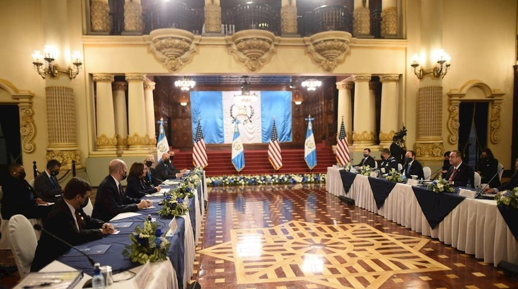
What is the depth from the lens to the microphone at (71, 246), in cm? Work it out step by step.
Opposite edges: (34, 225), (95, 264)
Physical size across the line of sight ≈ 45.4 cm
Size in the image = √((95 − 34)² + (264 − 225)²) = 72 px
Focal length ≈ 310 px
Distance from the camera = focal length × physical size / size in the image = 310 × 45.4 / 72 = 195.5 cm
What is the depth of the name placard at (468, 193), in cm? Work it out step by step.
Opposite edges: (458, 192), (476, 194)
Physical size across the line of sight ≈ 26.3 cm
Size in the image = √((476 − 458)² + (194 − 192)²) = 18 px
Distance from the camera = focal length × physical size / size in the image = 310 × 26.3 / 18 = 452.9 cm
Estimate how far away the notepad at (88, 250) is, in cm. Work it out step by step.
Opposite edges: (68, 252), (108, 249)
Physical size across the line of sight ≈ 31.9 cm
Size in the image = √((108 − 68)² + (252 − 249)²) = 40 px
Distance from the camera = focal length × physical size / size in the image = 310 × 31.9 / 40 = 247.2 cm
